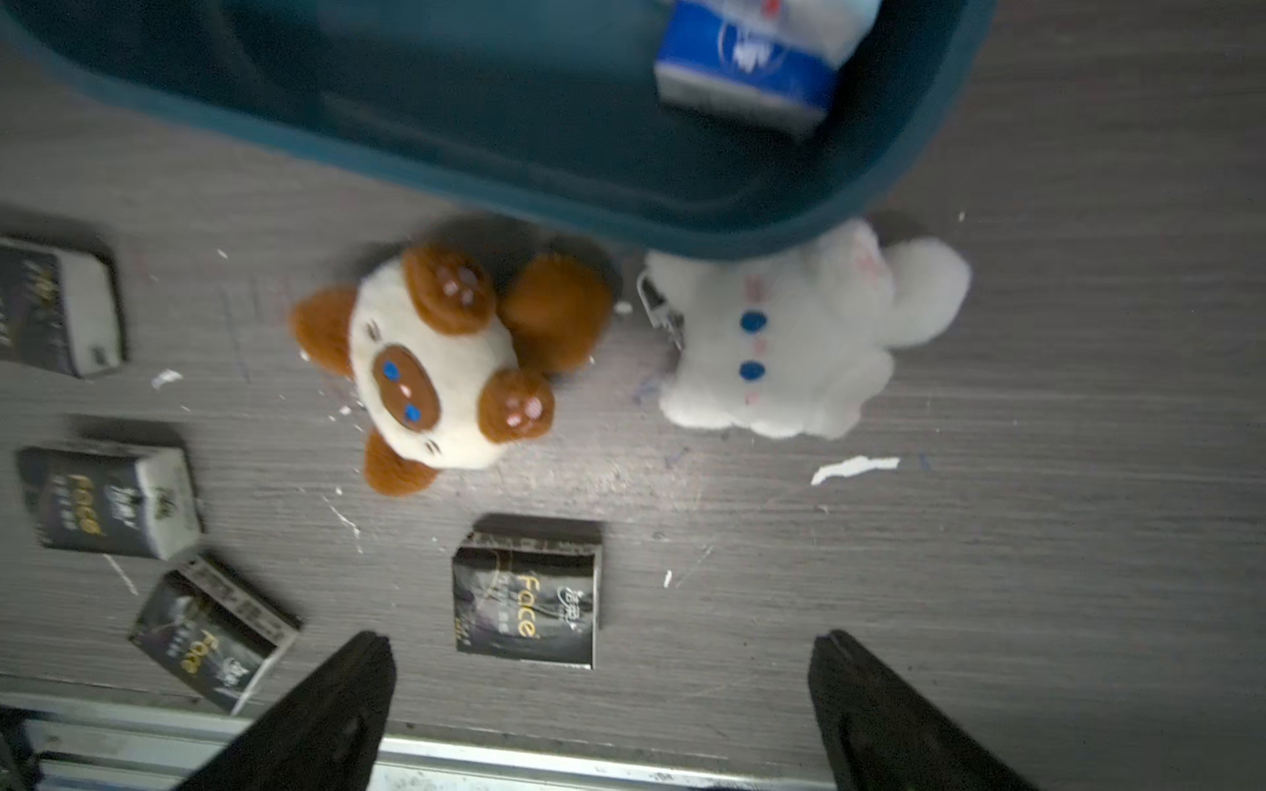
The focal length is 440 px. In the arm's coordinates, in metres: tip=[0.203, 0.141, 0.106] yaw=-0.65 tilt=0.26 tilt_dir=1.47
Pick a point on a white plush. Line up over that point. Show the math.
White plush: at (802, 336)
Spot straight below the gripper: (650, 464)
Error right in the image ≈ 0.047 m
Error up in the image ≈ 0.057 m
Image right, in the arm's axes = (cos(yaw), sin(yaw)) = (cos(-0.65), sin(-0.65)) = (0.796, -0.605)
Image up, in the arm's axes = (-sin(yaw), cos(yaw)) = (0.605, 0.796)
Move = error right × image right + error up × image up = 0.047 × (0.796, -0.605) + 0.057 × (0.605, 0.796) = (0.072, 0.017) m
New position = tip + move = (0.203, 0.141) + (0.072, 0.017) = (0.275, 0.158) m
Length of the move = √(0.072² + 0.017²) = 0.074 m
Already lined up (within 0.02 m)? 0.074 ≥ 0.02, so no
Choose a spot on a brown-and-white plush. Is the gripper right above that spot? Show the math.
Brown-and-white plush: at (438, 371)
Spot straight below the gripper: (650, 464)
Error right in the image ≈ -0.070 m
Error up in the image ≈ 0.043 m
Image right, in the arm's axes = (cos(yaw), sin(yaw)) = (cos(-0.65), sin(-0.65)) = (0.796, -0.605)
Image up, in the arm's axes = (-sin(yaw), cos(yaw)) = (0.605, 0.796)
Move = error right × image right + error up × image up = -0.070 × (0.796, -0.605) + 0.043 × (0.605, 0.796) = (-0.030, 0.077) m
New position = tip + move = (0.203, 0.141) + (-0.030, 0.077) = (0.173, 0.218) m
Length of the move = √((-0.030)² + 0.077²) = 0.083 m
Lined up (within 0.02 m)? 0.083 ≥ 0.02, so no
